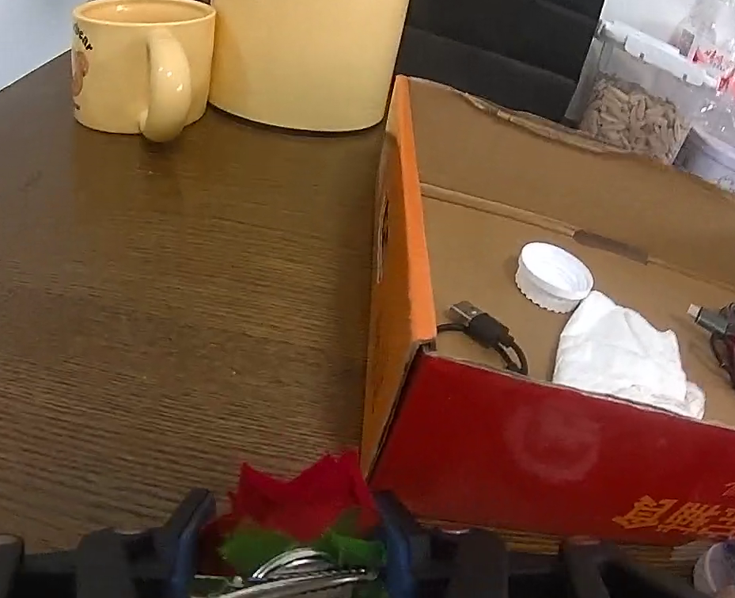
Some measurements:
- camera range to pixel (343, 474): 5.4 inches
- nearer of pixel (87, 480) and pixel (274, 45): Pixel (87, 480)
- measured distance pixel (343, 474) to pixel (595, 269): 10.1 inches
- measured depth of pixel (470, 109): 12.8 inches
